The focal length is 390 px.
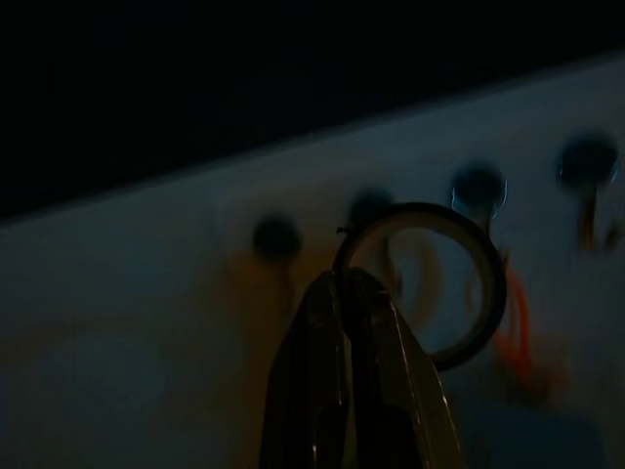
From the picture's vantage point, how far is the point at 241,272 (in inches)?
6.82

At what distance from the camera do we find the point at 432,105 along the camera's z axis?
16.4cm

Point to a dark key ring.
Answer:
[431, 282]

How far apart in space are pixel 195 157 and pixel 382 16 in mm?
98

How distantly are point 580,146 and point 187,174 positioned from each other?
16.3cm

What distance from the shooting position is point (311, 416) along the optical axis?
6.8cm

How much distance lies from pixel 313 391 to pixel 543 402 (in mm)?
145

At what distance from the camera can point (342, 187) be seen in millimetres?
169

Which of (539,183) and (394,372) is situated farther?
(539,183)

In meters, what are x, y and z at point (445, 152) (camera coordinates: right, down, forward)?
(0.054, -0.035, 0.165)

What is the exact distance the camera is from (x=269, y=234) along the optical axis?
17.2cm

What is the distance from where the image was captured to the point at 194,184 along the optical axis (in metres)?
0.173

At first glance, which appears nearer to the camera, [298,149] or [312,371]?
[312,371]

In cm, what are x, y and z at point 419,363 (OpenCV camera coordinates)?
(2.0, 2.4, 7.5)

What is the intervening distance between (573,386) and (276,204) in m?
0.148

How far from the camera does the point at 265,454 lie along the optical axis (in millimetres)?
64

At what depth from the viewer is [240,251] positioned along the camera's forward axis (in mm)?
173
